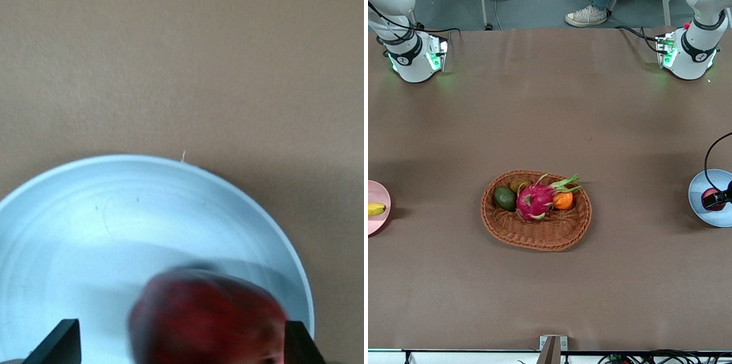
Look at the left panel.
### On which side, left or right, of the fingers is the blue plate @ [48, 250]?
left

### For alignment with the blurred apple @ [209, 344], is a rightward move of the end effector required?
yes

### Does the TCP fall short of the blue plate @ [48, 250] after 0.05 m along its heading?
no

